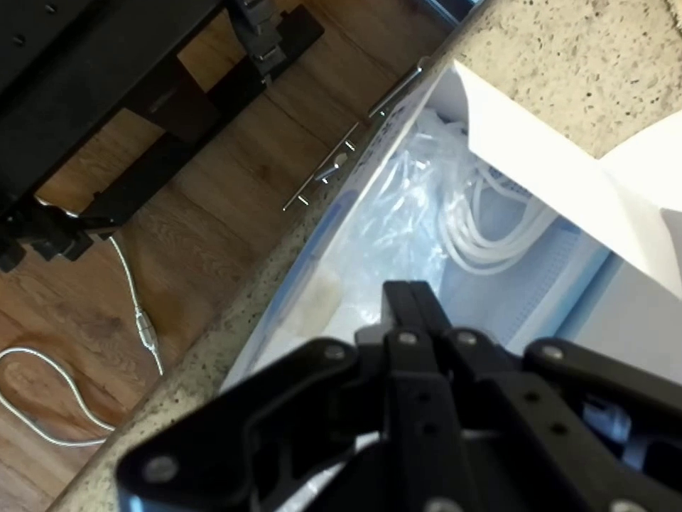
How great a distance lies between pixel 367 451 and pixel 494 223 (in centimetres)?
13.8

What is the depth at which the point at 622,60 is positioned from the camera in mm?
294

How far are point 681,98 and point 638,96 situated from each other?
0.083 feet

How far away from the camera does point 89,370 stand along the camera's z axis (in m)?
1.06

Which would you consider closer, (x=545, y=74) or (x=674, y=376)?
(x=674, y=376)

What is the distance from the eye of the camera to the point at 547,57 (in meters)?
0.29

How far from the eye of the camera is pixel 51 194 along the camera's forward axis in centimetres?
100.1

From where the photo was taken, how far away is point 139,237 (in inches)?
41.43

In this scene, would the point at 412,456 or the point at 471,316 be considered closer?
the point at 412,456

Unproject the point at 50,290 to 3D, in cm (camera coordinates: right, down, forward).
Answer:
(-59.3, 7.0, 102.9)

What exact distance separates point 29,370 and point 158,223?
1.321 ft

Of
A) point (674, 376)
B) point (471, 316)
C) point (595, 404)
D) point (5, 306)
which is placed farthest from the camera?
point (5, 306)

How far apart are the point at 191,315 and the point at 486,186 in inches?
37.95

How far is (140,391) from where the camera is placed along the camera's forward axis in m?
1.08

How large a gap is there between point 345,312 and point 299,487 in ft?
0.26

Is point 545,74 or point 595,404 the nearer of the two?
point 595,404

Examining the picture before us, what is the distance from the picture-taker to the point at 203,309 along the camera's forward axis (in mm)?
1089

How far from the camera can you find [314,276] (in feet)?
0.57

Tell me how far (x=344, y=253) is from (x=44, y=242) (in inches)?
9.93

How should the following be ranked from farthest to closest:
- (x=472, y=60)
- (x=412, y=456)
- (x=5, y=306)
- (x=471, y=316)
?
1. (x=5, y=306)
2. (x=472, y=60)
3. (x=471, y=316)
4. (x=412, y=456)

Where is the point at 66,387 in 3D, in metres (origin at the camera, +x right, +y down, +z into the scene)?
(-0.571, 0.273, 1.052)

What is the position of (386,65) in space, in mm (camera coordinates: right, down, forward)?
(92, -395, 1087)

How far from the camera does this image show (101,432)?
107.4 centimetres
